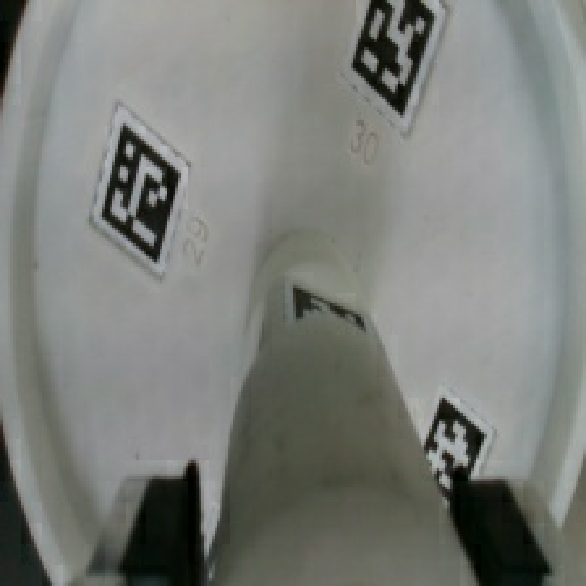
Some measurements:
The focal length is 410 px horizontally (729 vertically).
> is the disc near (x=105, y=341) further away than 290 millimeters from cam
no
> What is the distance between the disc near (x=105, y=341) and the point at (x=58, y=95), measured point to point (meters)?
0.048 meters
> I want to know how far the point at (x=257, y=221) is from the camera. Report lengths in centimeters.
14.3 centimeters
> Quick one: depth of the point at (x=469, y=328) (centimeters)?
15.3 centimeters
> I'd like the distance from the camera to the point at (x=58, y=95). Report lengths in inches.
5.2 inches
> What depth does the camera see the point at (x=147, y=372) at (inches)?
5.9 inches
